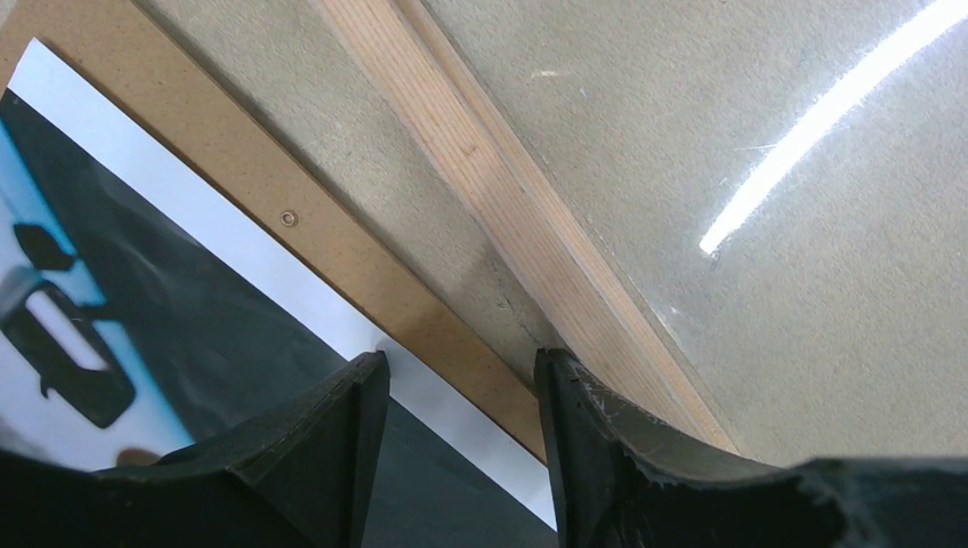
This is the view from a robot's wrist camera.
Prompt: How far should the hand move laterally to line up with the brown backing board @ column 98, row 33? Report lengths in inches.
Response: 3.9 in to the left

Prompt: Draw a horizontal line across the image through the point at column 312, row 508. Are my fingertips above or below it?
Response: above

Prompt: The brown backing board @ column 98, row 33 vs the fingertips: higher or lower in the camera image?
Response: higher

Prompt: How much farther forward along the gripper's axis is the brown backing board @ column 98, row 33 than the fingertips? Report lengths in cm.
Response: around 5.6 cm

